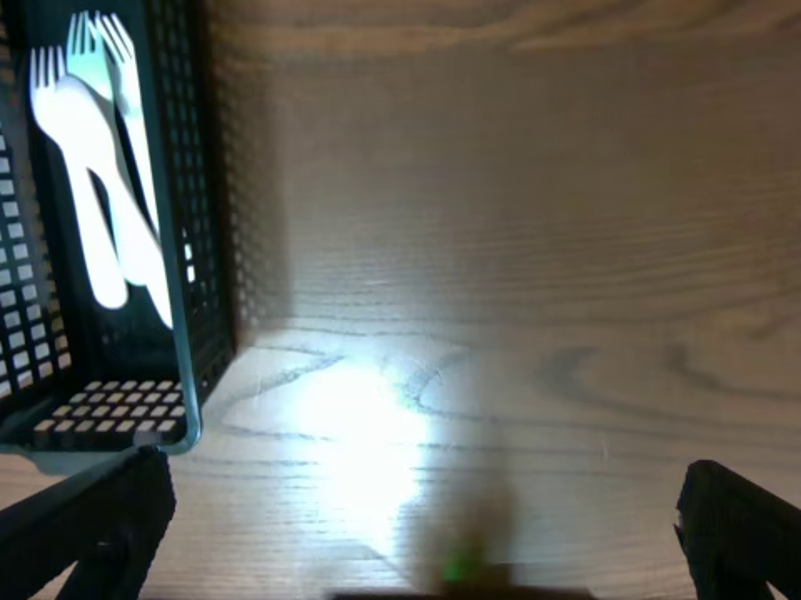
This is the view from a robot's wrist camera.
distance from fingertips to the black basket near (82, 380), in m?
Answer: Looks like 0.340 metres.
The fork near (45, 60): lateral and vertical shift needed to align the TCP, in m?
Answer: Roughly 0.220 metres to the left and 0.067 metres up.
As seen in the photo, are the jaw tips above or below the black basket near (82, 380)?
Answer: The jaw tips appear below the black basket near (82, 380) in the photo.
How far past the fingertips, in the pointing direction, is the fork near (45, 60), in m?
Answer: 0.268 metres in the pointing direction.
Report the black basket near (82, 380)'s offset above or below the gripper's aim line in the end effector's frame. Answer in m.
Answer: The gripper's vertical error to the black basket near (82, 380), expressed in its own frame, is 0.125 metres down.
